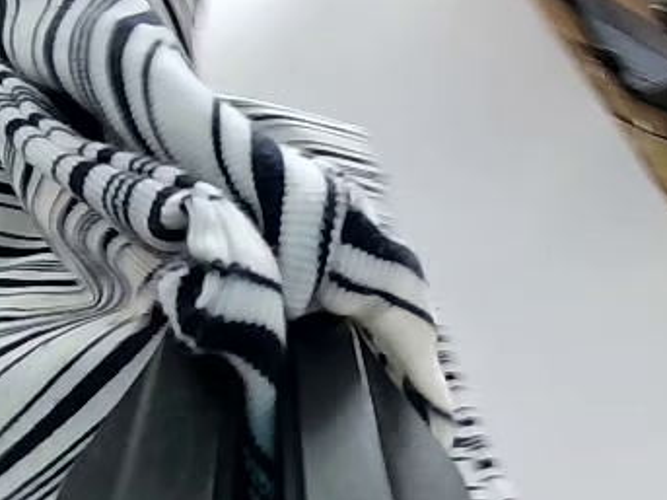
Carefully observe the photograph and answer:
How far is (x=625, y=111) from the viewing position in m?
0.633

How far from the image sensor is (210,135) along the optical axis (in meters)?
0.082

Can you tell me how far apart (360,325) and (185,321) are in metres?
0.023

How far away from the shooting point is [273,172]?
0.252ft

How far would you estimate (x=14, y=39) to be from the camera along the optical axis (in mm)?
113

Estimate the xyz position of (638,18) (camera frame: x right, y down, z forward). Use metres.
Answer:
(0.441, -0.336, 0.925)

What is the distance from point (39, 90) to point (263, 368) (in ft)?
0.259

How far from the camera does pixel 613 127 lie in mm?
577

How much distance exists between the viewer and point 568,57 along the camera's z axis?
0.636 metres

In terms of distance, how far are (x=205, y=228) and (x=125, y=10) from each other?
58mm

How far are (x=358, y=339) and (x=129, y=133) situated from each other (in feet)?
0.163

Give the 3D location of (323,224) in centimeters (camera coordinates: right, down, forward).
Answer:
(-0.1, -0.3, 7.6)

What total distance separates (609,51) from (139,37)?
726mm

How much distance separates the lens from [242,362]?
6.5 centimetres

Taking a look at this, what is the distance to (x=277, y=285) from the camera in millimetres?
69

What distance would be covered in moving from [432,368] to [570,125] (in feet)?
1.598

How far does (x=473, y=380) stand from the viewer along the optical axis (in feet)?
0.860

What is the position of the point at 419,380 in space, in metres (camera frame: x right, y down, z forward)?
(0.011, 0.017, 0.079)
